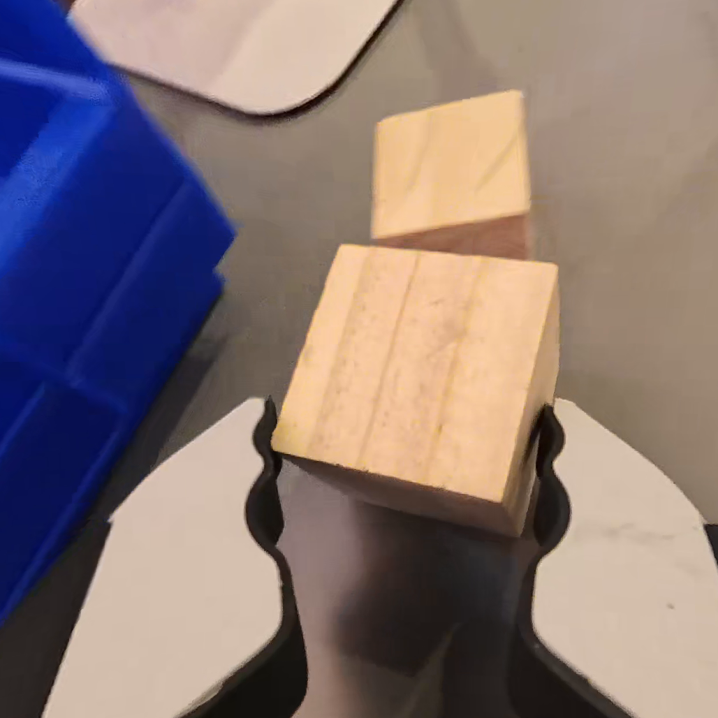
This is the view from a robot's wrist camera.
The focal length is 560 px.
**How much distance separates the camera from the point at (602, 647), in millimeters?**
about 63 millimeters

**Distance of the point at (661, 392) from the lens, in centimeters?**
about 14.5 centimeters

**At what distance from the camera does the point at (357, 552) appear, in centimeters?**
about 15.3 centimeters

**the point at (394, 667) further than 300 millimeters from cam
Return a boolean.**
false

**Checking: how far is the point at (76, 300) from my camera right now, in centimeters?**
about 14.8 centimeters

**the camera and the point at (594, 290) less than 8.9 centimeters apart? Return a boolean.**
false

